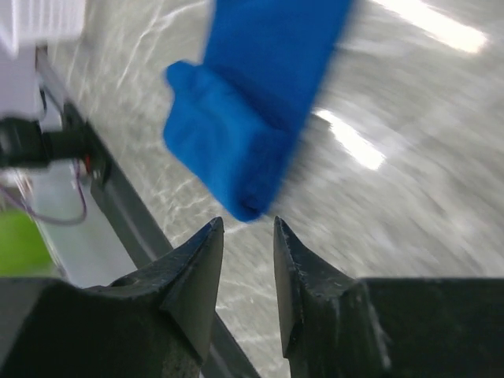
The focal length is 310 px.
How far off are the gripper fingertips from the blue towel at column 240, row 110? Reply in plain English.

The blue towel lies roughly 139 mm from the fingertips.

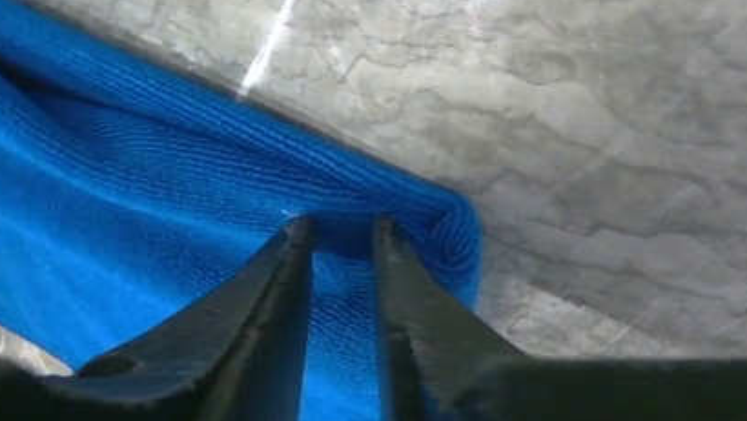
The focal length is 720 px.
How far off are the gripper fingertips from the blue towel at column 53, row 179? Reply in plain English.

The blue towel lies roughly 88 mm from the fingertips.

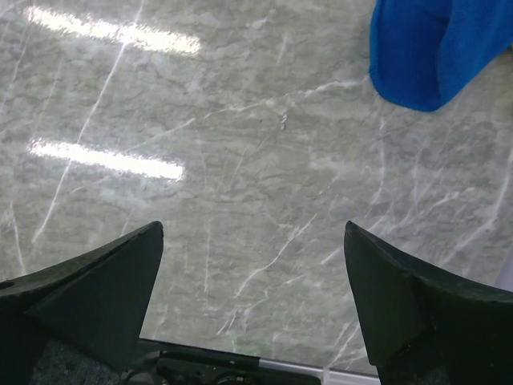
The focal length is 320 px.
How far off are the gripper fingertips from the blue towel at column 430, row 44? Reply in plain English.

The blue towel lies roughly 238 mm from the fingertips.

